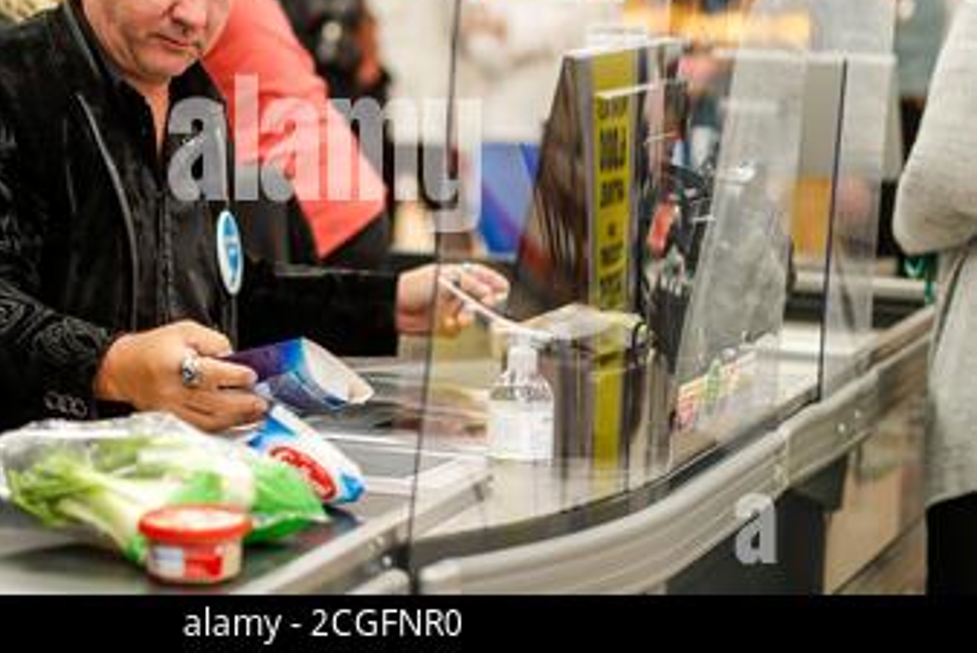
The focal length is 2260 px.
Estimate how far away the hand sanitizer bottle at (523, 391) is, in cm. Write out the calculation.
Endpoints: (520, 335), (520, 461)
Real size ~ 15.5 cm
Apparent size = 461 - 335 = 126 px
Distance from the camera = focal length * real size / apparent size = 2260 * 15.5 / 126 = 278.0 cm
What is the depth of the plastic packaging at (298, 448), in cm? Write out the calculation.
Endpoints: (260, 421), (361, 497)
Real size ~ 14.1 cm
Apparent size = sqrt((361 - 260)**2 + (497 - 421)**2) = 126 px
Distance from the camera = focal length * real size / apparent size = 2260 * 14.1 / 126 = 252.9 cm
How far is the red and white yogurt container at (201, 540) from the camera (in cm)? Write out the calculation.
Endpoints: (138, 529), (251, 529)
Real size ~ 10.9 cm
Apparent size = 251 - 138 = 113 px
Distance from the camera = focal length * real size / apparent size = 2260 * 10.9 / 113 = 218.0 cm
